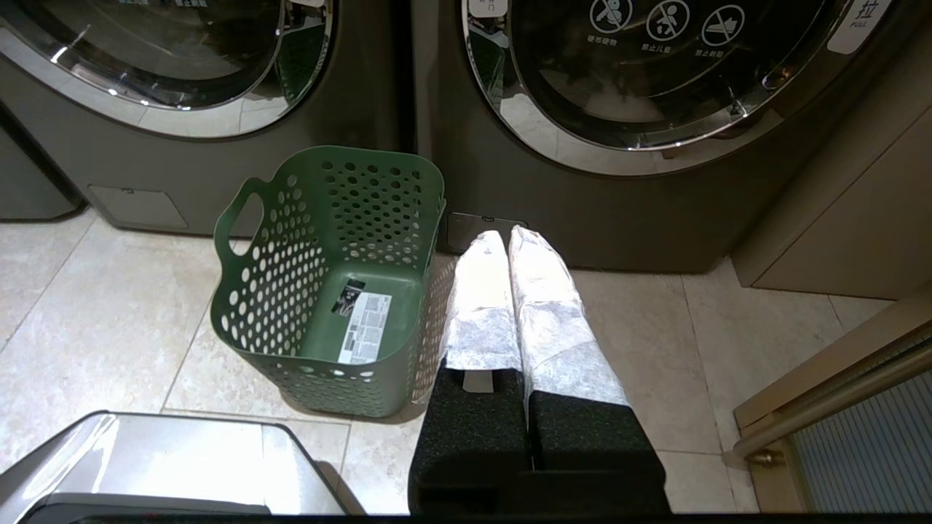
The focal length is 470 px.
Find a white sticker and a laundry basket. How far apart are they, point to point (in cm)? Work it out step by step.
White sticker: at (370, 310), depth ≈ 95.5 cm
Laundry basket: at (318, 306), depth ≈ 94.0 cm
Gap in the image plane ≈ 10.1 cm
Depth gap = 95.5 − 94.0 = 1.5 cm
Total distance = √(gap in the image plane² + depth gap²) = √(10.1² + 1.5²) = 10.2 cm
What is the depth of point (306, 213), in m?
0.857
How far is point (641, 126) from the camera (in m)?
0.750
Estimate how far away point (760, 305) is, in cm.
103.0
